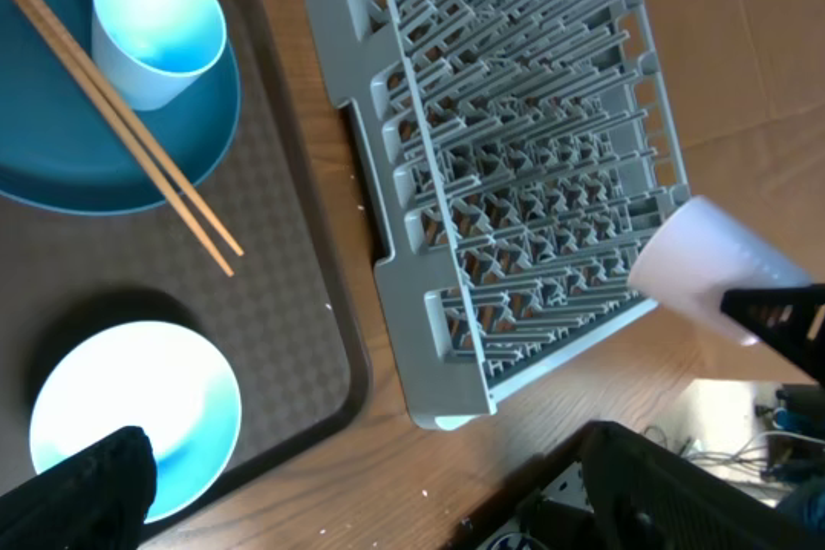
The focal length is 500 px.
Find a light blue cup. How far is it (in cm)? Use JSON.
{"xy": [158, 36], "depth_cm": 34.4}
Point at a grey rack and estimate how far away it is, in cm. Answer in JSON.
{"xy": [525, 175], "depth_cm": 59.9}
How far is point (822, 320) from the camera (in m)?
0.278
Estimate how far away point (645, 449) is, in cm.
7.6
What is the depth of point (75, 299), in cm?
32.8
